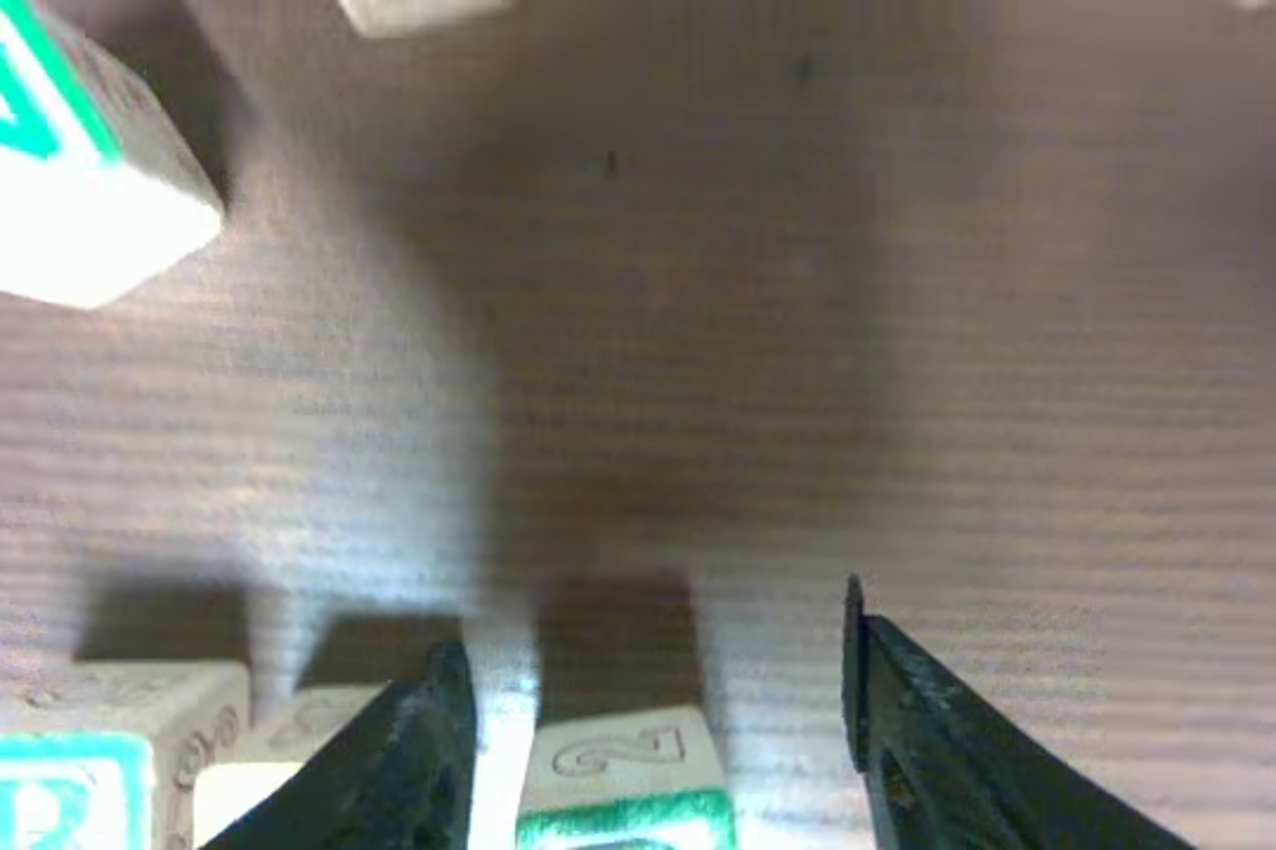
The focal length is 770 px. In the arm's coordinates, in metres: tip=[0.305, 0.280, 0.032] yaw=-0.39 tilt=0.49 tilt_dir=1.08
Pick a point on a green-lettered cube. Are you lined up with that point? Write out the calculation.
Green-lettered cube: pixel (622, 792)
Going straight down, the gripper lands at: (633, 636)
Offset right in the image ~ -0.003 m
Offset up in the image ~ -0.017 m
Image right, in the arm's axes = (cos(yaw), sin(yaw)) = (cos(-0.39), sin(-0.39)) = (0.925, -0.380)
Image up, in the arm's axes = (-sin(yaw), cos(yaw)) = (0.380, 0.925)
Move = offset right * image right + offset up * image up = -0.003 * (0.925, -0.380) + (-0.017) * (0.380, 0.925) = (-0.009, -0.015) m
New position = tip + move = (0.305, 0.280) + (-0.009, -0.015) = (0.296, 0.265) m
Distance to move = sqrt((-0.009)**2 + (-0.015)**2) = 0.017 m
Lined up (within 0.02 m)? 0.017 < 0.02, so yes
